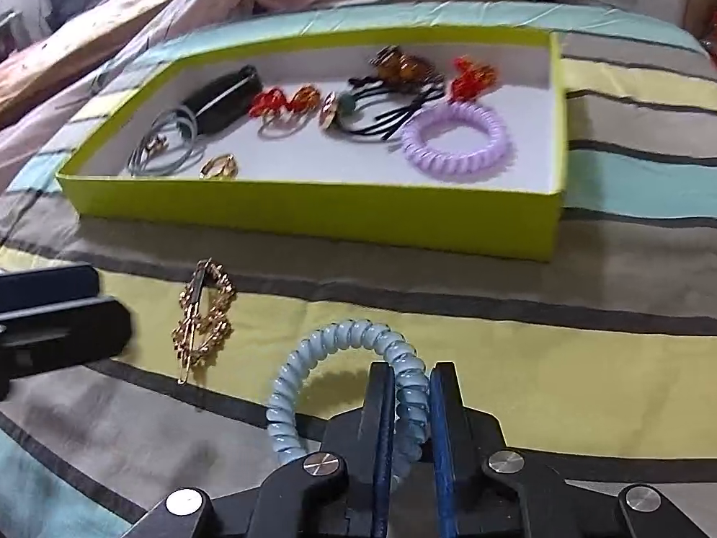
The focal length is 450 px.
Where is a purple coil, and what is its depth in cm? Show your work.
Position in the image: (432, 161)
Edge pixels: (400, 142), (508, 135)
Apparent size = √((508 − 400)² + (142 − 135)²) = 108 px
True size ≈ 5.1 cm
Distance = focal length × true size / apparent size = 450 × 5.1 / 108 = 21.2 cm
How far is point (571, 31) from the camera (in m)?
0.294
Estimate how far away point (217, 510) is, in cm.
6.9
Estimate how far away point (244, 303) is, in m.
0.169
